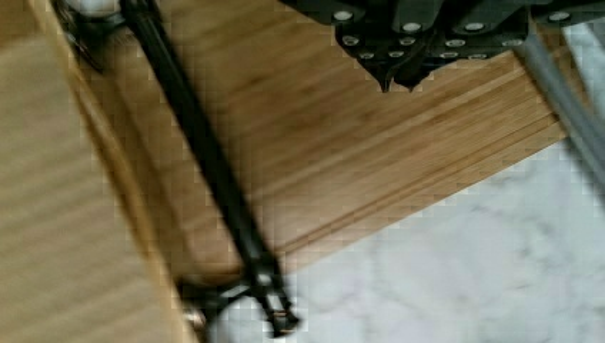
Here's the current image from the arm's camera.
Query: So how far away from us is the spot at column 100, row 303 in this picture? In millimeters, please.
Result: 376
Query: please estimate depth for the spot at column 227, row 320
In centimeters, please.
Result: 37.7
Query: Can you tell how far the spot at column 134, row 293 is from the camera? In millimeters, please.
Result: 379
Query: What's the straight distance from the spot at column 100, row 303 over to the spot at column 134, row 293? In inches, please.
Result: 1.1
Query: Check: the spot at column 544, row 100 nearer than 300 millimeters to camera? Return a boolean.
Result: false
